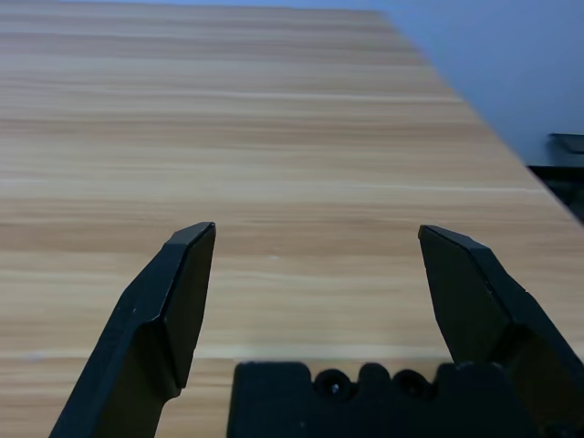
- I'm trying to figure out if the surface at (465,280) or the surface at (294,377) is closer to the camera. Which?
= surface at (294,377)
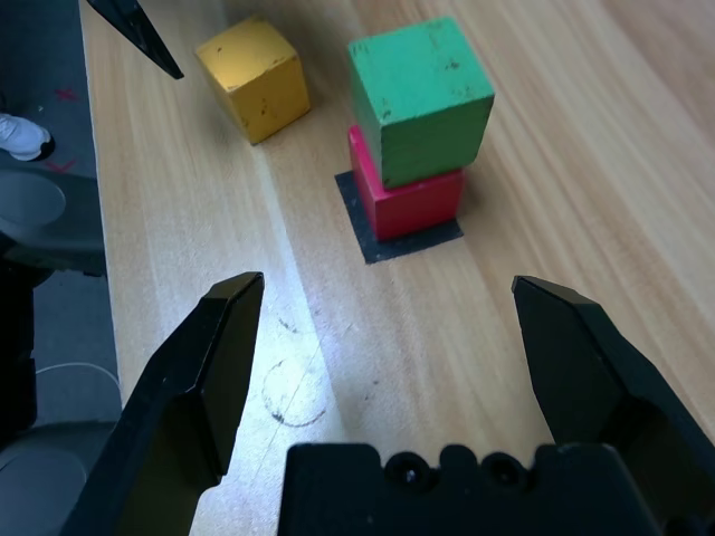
- I'm trying to figure out if the surface at (528,274) or the surface at (650,50) is closer to the camera. Which?
= surface at (528,274)
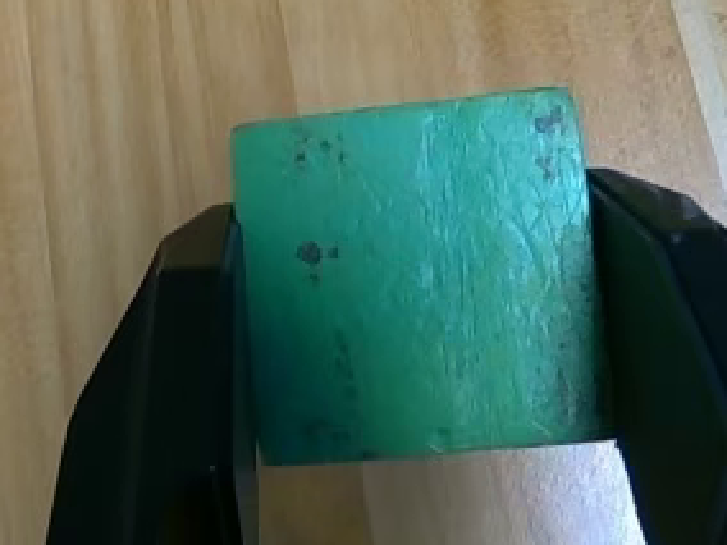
- I'm trying to figure out if the surface at (413,502) or the surface at (90,415) is closer to the camera. Which?
= surface at (90,415)
